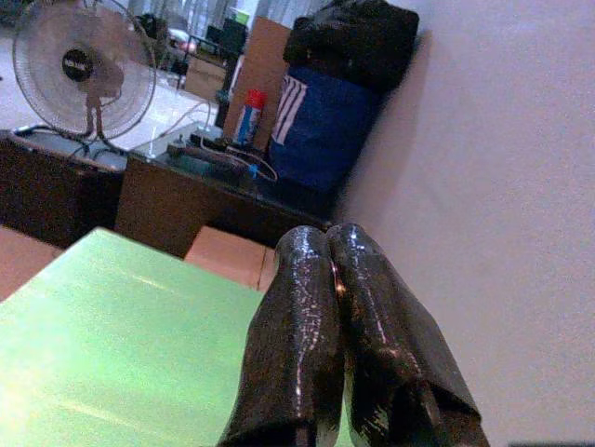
- How far is the point at x=228, y=200 from the fan at x=79, y=65?
- 706 mm or so.
- Tell me the distance from the viewpoint to the point at x=277, y=321.
- It's about 63 mm away.
- From where this photo was taken, how far away is the fan at x=79, y=65?
- I'd estimate 1142 mm.
- dist the point at x=535, y=284 to the point at x=66, y=93?
- It's about 1338 mm.
